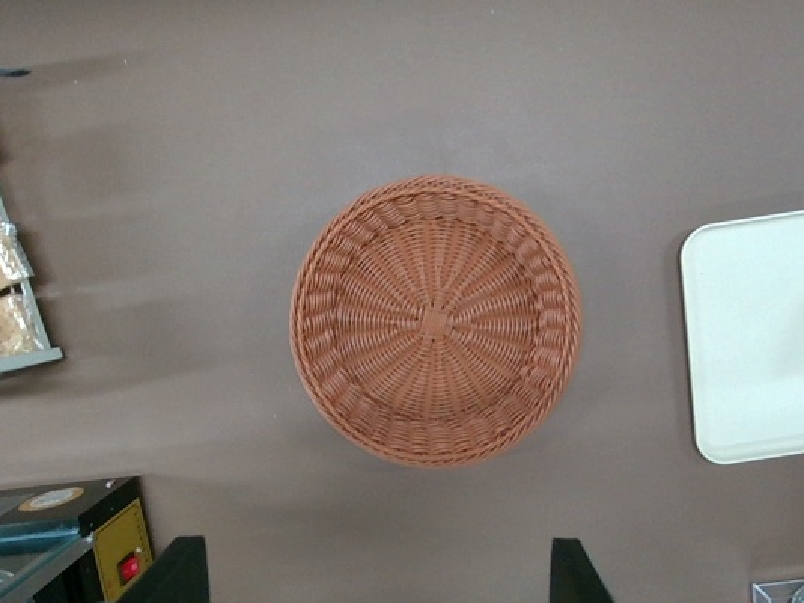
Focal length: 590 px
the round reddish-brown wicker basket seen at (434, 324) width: 29.0 cm.
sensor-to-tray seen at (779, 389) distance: 64.4 cm.
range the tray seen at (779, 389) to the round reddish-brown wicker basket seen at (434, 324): 38.9 cm.
